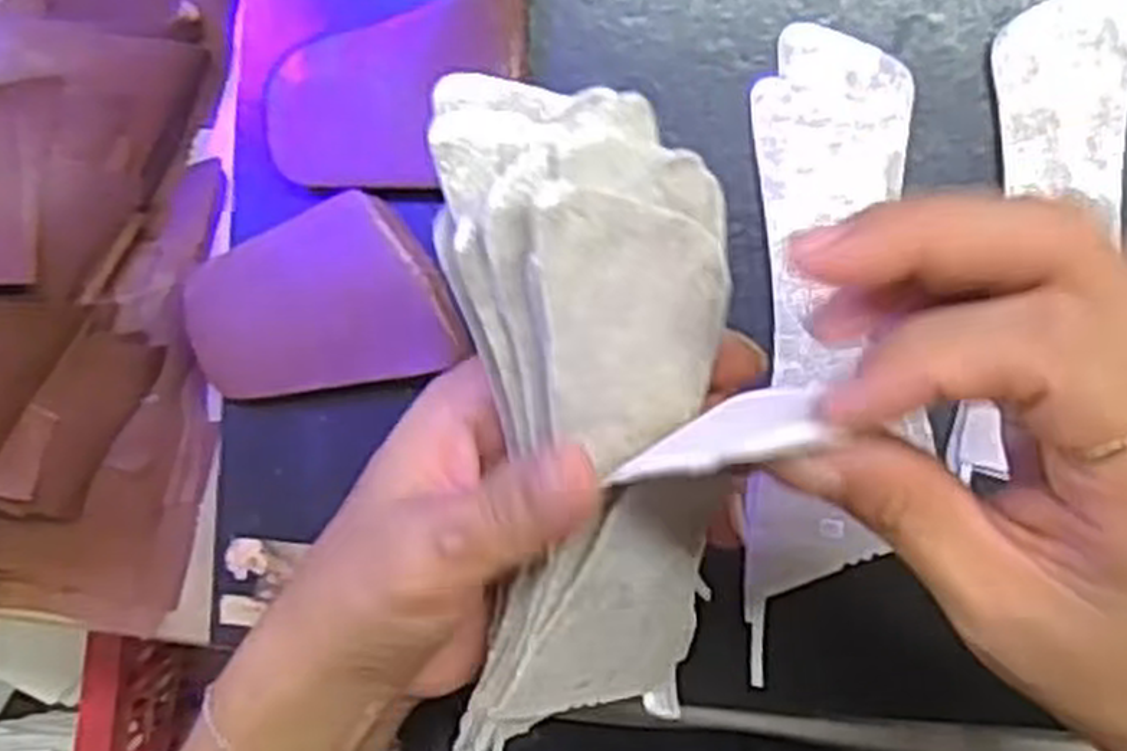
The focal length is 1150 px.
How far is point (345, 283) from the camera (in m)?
0.370
